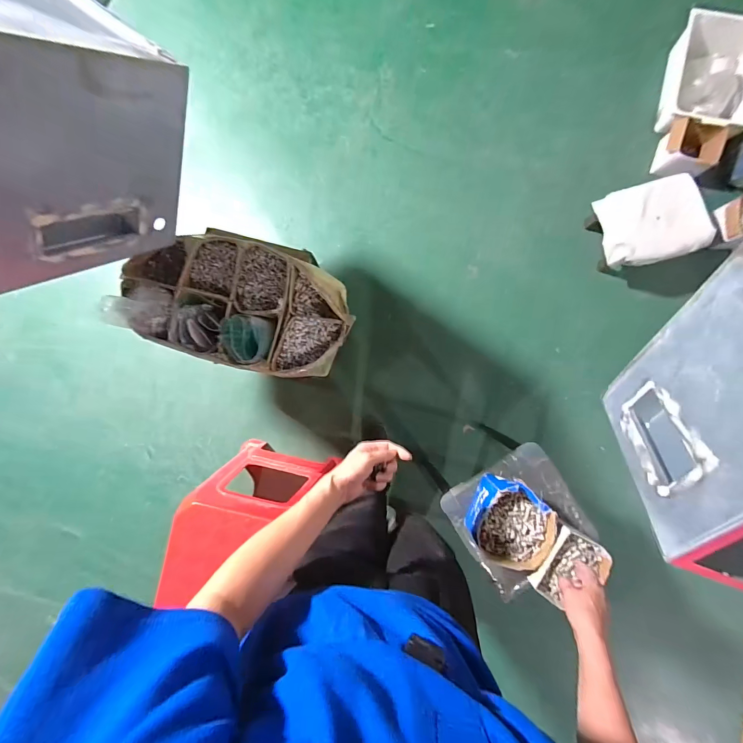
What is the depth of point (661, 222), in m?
1.030
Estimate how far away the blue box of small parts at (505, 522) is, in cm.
74.1
